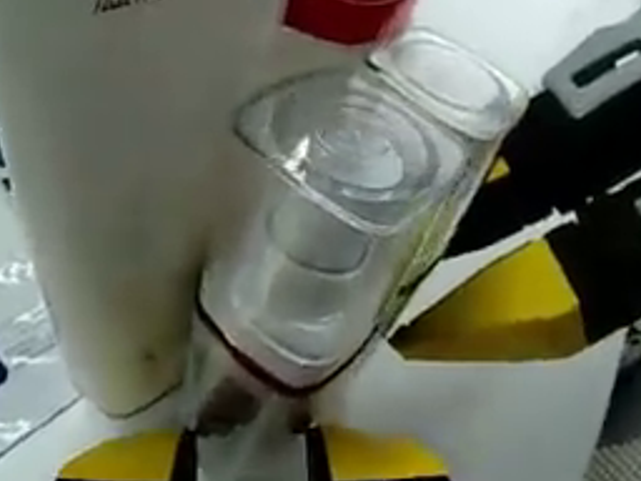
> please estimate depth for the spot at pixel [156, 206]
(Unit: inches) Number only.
2.9
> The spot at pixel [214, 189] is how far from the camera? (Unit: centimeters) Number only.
8.0
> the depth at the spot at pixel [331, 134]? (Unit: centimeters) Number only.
7.3
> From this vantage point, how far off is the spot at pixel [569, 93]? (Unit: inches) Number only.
5.1
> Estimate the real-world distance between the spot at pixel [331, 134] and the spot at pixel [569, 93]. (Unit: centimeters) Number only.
9.0
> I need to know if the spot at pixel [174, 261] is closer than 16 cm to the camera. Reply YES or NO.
YES.
